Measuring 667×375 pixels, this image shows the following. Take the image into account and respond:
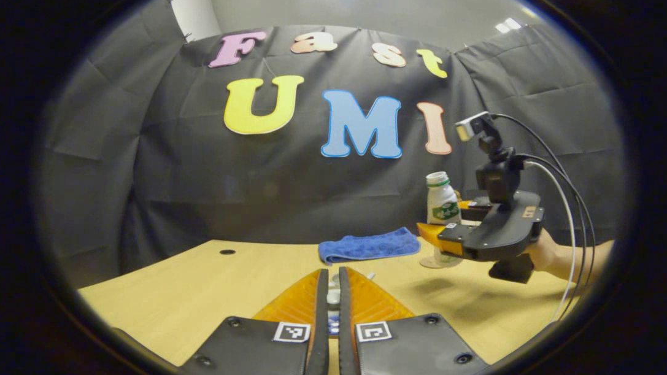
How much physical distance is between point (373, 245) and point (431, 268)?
0.232 meters

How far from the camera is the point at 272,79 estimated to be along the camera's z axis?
30.18 inches

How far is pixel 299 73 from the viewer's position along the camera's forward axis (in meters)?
0.782

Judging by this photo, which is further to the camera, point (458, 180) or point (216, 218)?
point (458, 180)

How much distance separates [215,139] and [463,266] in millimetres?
1041

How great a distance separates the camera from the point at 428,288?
1.121 ft

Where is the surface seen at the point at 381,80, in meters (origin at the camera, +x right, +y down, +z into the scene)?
(0.241, -0.601, 0.827)

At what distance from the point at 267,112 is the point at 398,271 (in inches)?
32.48

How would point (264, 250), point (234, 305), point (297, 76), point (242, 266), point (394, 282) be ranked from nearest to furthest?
point (234, 305), point (394, 282), point (242, 266), point (264, 250), point (297, 76)

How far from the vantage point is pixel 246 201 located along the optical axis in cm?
75.6

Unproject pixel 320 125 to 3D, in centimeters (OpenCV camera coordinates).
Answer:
(-5.7, -29.2, 78.5)

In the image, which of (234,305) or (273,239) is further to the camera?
(273,239)

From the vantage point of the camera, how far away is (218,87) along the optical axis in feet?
2.382

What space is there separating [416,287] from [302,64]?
1089 mm

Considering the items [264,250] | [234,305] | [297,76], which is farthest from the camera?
[297,76]

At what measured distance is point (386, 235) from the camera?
750mm

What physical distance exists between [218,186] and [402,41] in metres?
1.415

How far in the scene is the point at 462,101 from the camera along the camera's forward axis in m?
0.857

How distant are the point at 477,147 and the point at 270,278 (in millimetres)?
1119

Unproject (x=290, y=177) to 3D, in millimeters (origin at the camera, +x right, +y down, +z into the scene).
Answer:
(-171, -47, 775)

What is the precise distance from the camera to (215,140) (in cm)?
72.3

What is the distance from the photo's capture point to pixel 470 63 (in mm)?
776

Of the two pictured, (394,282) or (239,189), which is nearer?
(394,282)
